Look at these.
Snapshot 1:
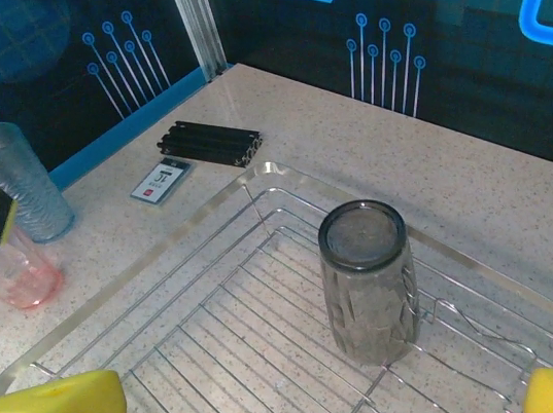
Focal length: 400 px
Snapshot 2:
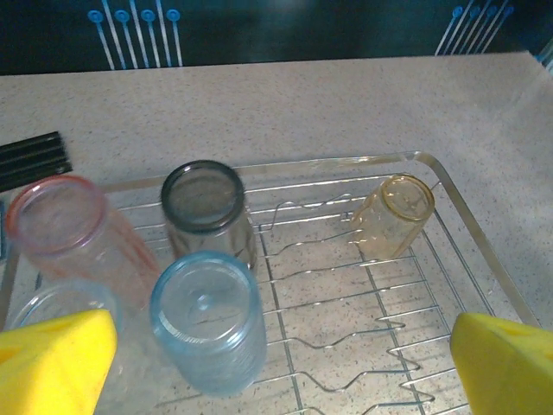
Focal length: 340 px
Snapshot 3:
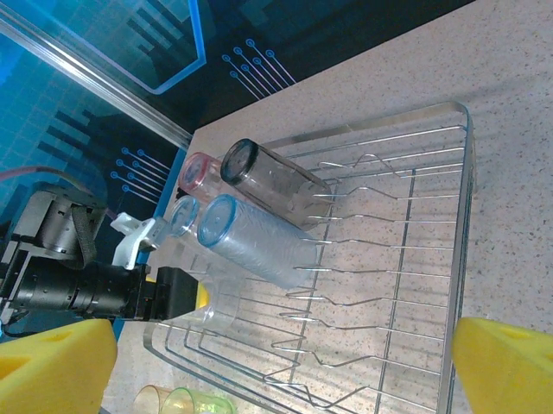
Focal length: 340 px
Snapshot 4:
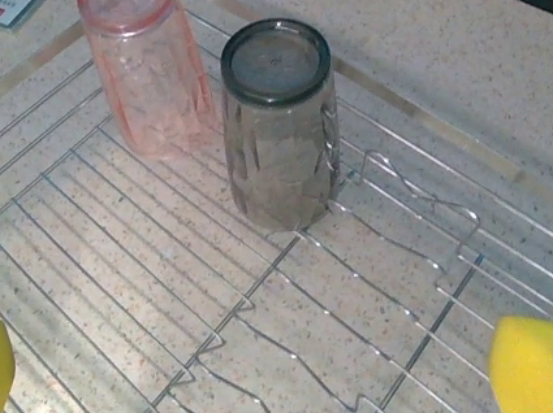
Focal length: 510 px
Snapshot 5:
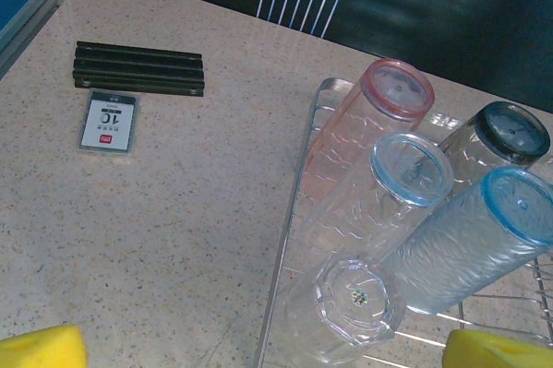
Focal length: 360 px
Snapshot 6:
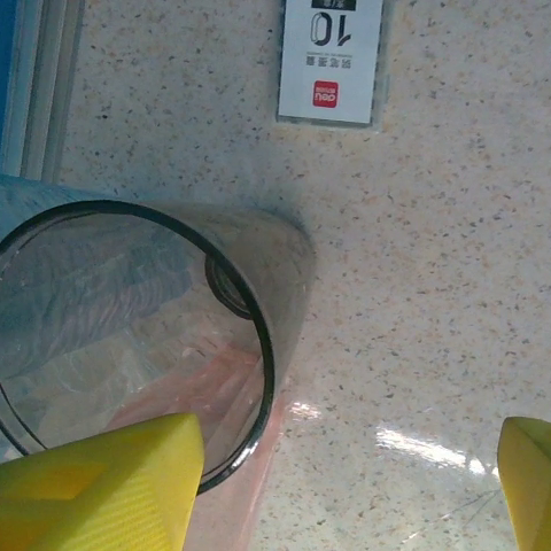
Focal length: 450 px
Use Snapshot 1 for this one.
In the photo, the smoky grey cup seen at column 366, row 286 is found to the right of the gripper.
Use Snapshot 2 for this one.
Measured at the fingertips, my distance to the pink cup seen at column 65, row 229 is 18.6 cm.
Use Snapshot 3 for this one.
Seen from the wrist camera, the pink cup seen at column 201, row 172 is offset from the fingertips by 10.9 cm to the left.
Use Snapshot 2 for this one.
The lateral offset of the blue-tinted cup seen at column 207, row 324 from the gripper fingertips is 4.2 cm to the left.
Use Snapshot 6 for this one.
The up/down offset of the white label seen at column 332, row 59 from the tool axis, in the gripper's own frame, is 6.8 cm up.
